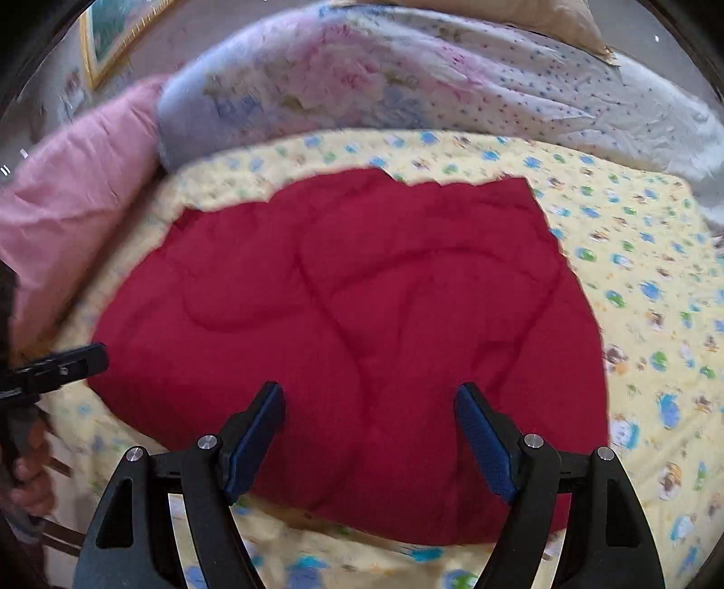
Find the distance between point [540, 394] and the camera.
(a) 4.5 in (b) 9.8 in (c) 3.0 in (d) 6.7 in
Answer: (a)
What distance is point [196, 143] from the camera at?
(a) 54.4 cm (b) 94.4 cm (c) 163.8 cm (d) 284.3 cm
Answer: (a)
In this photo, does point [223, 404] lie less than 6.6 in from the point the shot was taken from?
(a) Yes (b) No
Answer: (a)
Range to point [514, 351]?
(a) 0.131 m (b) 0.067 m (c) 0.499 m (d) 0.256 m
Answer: (a)
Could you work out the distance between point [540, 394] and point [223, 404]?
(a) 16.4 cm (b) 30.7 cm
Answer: (a)
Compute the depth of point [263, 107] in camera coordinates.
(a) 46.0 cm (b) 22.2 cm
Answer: (a)
